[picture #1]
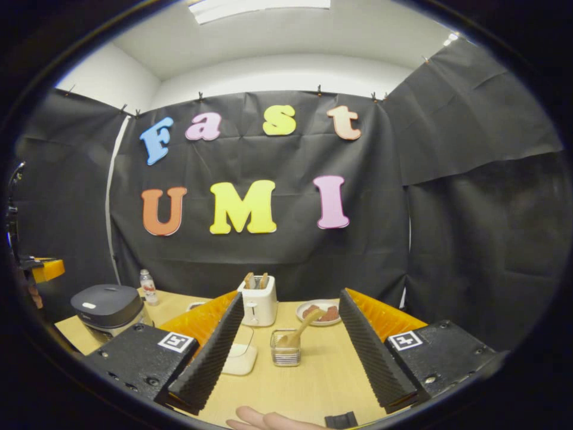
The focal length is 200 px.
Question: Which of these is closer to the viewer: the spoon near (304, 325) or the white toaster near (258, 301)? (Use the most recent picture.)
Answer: The spoon

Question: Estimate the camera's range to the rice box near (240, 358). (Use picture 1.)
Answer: 33.1cm

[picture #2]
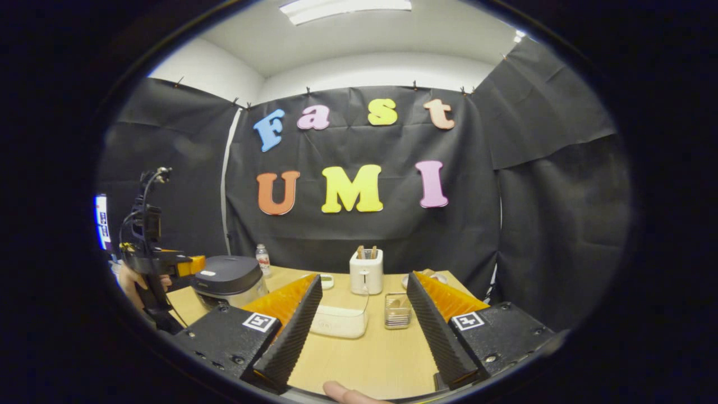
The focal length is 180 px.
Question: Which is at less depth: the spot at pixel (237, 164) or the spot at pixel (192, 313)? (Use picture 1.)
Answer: The spot at pixel (192, 313)

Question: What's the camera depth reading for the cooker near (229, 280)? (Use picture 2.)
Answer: 33.1cm

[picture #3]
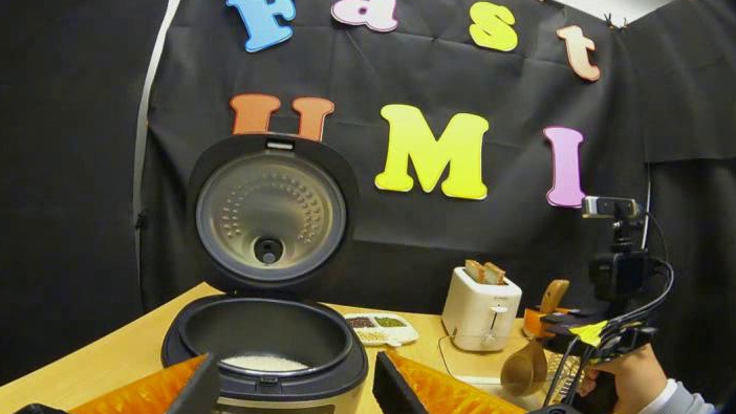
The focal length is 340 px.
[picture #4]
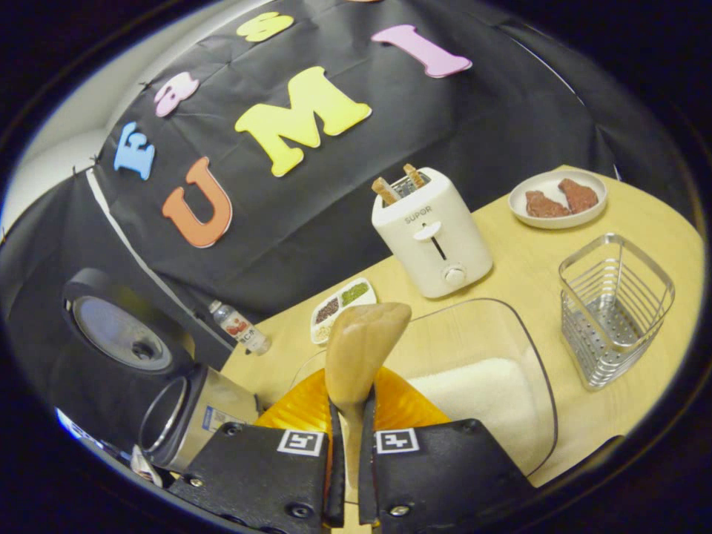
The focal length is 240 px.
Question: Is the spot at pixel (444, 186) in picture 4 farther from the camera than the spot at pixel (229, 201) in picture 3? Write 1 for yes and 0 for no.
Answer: 0

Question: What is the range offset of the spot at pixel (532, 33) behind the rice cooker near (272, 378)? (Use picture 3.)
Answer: 67.9cm

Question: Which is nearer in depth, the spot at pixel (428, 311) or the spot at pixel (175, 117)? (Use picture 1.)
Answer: The spot at pixel (428, 311)

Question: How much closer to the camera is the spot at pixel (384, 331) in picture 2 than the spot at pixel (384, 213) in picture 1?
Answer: 56.4cm

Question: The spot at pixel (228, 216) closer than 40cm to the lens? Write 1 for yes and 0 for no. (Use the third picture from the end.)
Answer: 0

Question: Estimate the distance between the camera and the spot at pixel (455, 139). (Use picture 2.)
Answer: 95.7cm

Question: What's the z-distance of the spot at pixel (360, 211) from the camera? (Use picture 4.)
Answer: 64.4cm

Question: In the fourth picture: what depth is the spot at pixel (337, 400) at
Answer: 9.3cm

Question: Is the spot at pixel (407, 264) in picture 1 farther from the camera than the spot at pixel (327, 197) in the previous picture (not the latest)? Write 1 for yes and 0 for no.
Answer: 1

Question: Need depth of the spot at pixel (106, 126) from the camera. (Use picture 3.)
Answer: 67.1cm

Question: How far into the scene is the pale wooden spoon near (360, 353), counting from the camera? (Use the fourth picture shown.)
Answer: 9.1cm

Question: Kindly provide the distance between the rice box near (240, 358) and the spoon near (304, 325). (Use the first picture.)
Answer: 19.3cm

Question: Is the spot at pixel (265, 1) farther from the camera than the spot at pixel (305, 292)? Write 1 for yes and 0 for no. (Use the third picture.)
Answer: 1

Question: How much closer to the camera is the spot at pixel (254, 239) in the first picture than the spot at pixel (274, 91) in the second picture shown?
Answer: 37.6cm

